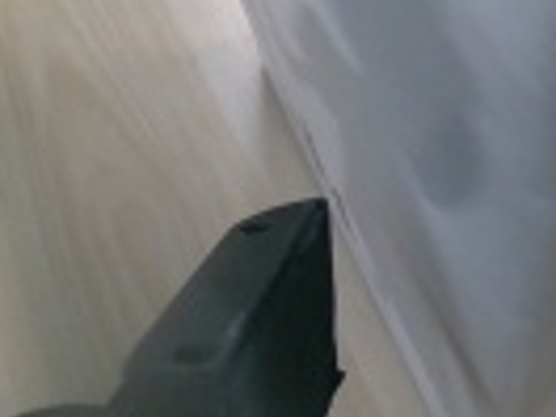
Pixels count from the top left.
The spot at pixel (98, 115) appears at a camera distance of 27.9 centimetres.
Straight-line distance, the spot at pixel (94, 56) to the spot at pixel (322, 191): 8.2 centimetres.
Relative to the camera, the spot at pixel (141, 216) sits at a depth of 26.3 centimetres.
